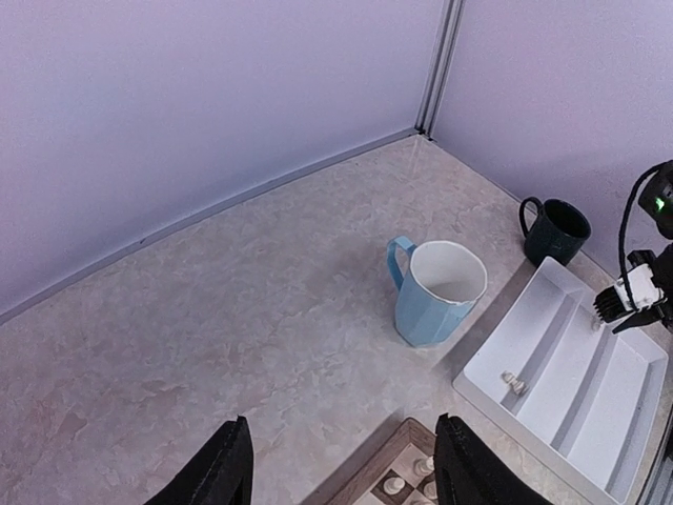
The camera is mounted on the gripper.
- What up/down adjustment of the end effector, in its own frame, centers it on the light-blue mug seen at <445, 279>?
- Down: 12.3 centimeters.
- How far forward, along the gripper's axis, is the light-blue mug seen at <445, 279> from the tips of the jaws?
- Approximately 29.7 centimeters.
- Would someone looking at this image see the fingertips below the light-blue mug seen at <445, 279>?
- Yes.
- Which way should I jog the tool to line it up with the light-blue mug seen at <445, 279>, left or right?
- Right.
